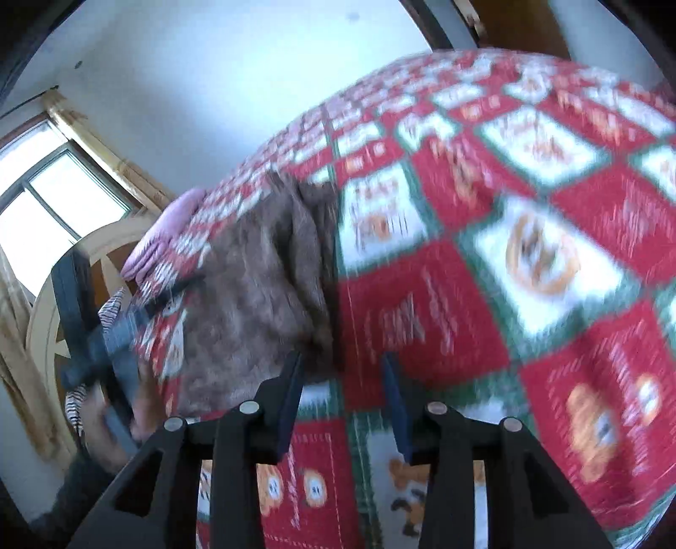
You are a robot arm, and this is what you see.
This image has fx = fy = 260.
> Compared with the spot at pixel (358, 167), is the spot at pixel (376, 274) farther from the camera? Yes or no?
No
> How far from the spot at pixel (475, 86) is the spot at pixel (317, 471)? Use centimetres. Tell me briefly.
About 50.7 cm, straight-line.
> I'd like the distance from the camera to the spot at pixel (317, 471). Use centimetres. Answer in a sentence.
I'd say 11.8 cm.
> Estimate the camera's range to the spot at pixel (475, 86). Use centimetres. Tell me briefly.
About 27.4 cm from the camera.
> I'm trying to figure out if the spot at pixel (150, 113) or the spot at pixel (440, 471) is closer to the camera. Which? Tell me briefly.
Should be the spot at pixel (440, 471).
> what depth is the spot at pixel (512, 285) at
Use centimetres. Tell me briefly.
Somewhere near 11.6 cm.
